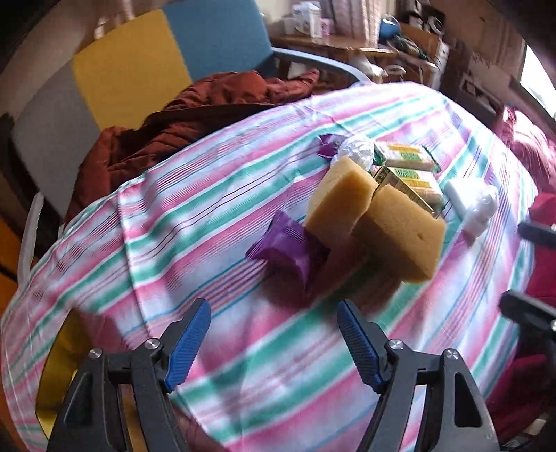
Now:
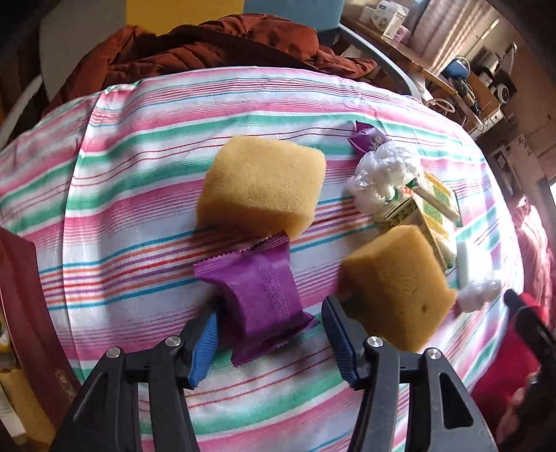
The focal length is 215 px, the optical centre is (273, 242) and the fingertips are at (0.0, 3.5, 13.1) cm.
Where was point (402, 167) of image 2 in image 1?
[359, 155]
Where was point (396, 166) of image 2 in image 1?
[355, 156]
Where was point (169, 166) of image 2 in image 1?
[203, 226]
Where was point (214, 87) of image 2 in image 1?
[206, 158]
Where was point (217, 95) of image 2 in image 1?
[211, 163]
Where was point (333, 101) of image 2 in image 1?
[296, 128]
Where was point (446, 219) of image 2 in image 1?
[422, 172]
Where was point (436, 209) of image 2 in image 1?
[410, 169]
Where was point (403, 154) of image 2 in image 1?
[356, 145]
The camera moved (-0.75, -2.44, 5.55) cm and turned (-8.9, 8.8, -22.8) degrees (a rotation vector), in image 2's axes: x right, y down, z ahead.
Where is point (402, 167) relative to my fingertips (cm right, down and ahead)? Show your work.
Same point in image 1: (359, 155)
Lens distortion: too large to triangulate
Estimated depth ≈ 13.6 cm
Right of the camera ≈ 9.9 cm
Down from the camera ≈ -5.8 cm
From the fingertips = (right, down, depth) - fingertips = (9.9, -5.8, 13.6) - (0.0, 3.5, 13.1) = (9.9, -9.3, 0.5) cm
Would closing now pinch that exact spot? no
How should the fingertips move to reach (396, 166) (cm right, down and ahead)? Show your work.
Same point in image 1: (355, 156)
Lens distortion: too large to triangulate
Estimated depth ≈ 13.7 cm
Right of the camera ≈ 9.4 cm
Down from the camera ≈ -5.9 cm
From the fingertips = (right, down, depth) - fingertips = (9.4, -5.9, 13.7) - (0.0, 3.5, 13.1) = (9.4, -9.4, 0.6) cm
Would closing now pinch that exact spot? no
